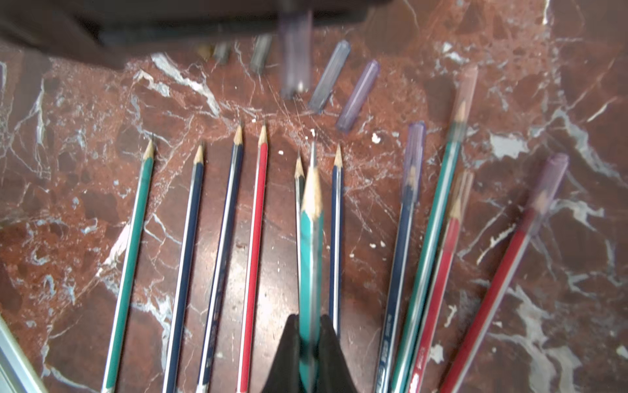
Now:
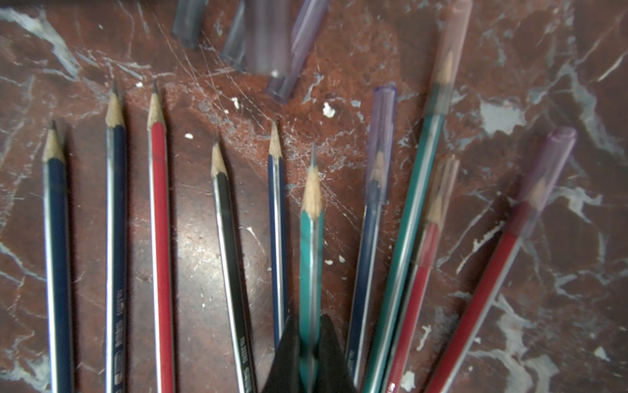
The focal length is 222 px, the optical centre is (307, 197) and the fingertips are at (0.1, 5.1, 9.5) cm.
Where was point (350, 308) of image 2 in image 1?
[388, 284]
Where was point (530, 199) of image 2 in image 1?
[535, 206]
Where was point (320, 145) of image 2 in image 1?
[369, 161]
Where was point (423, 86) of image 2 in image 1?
[445, 124]
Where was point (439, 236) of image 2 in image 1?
[459, 229]
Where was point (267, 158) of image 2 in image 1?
[331, 168]
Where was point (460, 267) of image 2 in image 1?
[479, 258]
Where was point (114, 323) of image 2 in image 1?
[220, 274]
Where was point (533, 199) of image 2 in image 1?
[537, 205]
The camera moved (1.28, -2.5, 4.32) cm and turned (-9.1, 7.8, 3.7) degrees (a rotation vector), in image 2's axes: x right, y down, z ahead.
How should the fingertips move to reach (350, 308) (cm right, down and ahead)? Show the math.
In image 1: (388, 284)
Lens distortion: small
Corrected for the turn = (388, 284) rotated by (9.1, -7.8, -3.7) degrees = (356, 239)
Parallax in y = 239 − 308 = -69 px
Pixels from centre = 239 − 197 = 42 px
Depth = (focal length × move down − pixels from centre × move ahead) ÷ parallax = (222 × (-2.5) − 42 × 4.32) ÷ (-69) = (-555 − 181.44) ÷ (-69) = -736.44 ÷ (-69) = 10.7 cm
Right of the camera ≈ 2.1 cm
Down from the camera ≈ 5.0 cm
From the fingertips = (right, down, depth) − fingertips = (2.1, 5.0, 10.7) − (0.1, 5.1, 9.5) = (2.0, -0.1, 1.2) cm
Between the fingers? maybe
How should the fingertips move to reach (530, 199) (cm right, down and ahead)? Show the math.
In image 1: (535, 206)
Lens distortion: small
Corrected for the turn = (535, 206) rotated by (9.1, -7.8, -3.7) degrees = (481, 159)
Parallax in x = 481 − 530 = -49 px
Pixels from centre = 481 − 307 = 174 px
Depth = (focal length × move right − pixels from centre × move ahead) ÷ parallax = (222 × 1.28 − 174 × 4.32) ÷ (-49) = (284.16 − 751.68) ÷ (-49) = -467.52 ÷ (-49) = 9.5 cm
Right of the camera = (x − centre x) × depth ÷ focal length = (530 − 307) × 9.5 ÷ 222 = 9.5 cm
Down from the camera = (y − centre y) × depth ÷ focal length = (199 − 197) × 9.5 ÷ 222 = 0.1 cm
From the fingertips = (right, down, depth) − fingertips = (9.5, 0.1, 9.5) − (0.1, 5.1, 9.5) = (9.4, -5.0, 0.0) cm
Between the fingers? no
